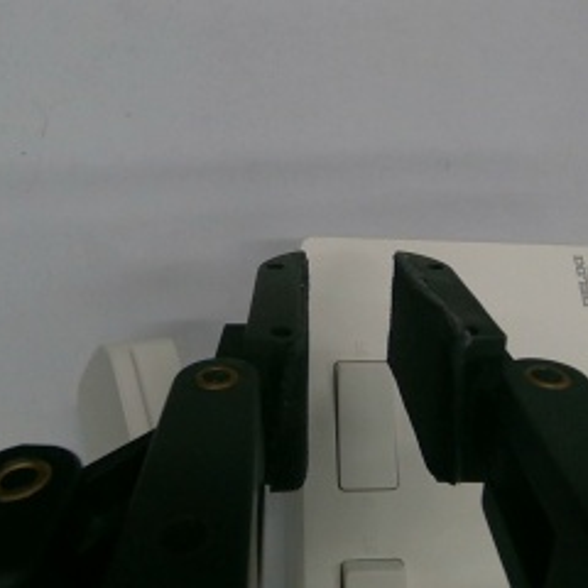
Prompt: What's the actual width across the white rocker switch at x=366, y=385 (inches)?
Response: It measures about 0.5 in.

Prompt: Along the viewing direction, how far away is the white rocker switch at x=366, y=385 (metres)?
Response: Approximately 0.128 m.

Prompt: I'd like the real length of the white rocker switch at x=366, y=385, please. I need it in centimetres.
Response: around 2.9 cm

